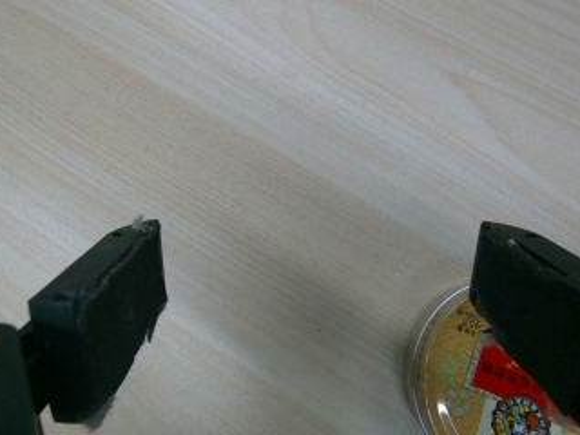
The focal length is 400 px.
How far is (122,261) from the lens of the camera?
7.6 centimetres

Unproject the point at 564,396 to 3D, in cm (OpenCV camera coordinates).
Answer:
(4.8, 3.1, 6.9)

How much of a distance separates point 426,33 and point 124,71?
0.449 ft

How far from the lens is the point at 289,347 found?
154 mm

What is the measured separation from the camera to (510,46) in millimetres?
176

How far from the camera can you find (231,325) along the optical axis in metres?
0.155

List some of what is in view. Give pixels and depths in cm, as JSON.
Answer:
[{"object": "round golden tin", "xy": [463, 390], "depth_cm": 12.9}]

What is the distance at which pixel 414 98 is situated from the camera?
0.172 m

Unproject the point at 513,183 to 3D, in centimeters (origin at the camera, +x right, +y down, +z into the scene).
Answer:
(9.3, -1.4, 16.5)

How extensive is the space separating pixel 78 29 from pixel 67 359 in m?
0.171

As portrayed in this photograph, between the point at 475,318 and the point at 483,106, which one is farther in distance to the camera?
the point at 483,106

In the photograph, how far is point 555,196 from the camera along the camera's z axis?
0.537 ft

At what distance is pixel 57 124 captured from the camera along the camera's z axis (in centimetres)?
17.0

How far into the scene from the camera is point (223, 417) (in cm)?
15.0

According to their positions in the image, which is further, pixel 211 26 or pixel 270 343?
pixel 211 26

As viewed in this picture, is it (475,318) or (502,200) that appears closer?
(475,318)

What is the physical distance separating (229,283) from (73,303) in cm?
9.8

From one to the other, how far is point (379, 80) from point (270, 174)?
64 millimetres
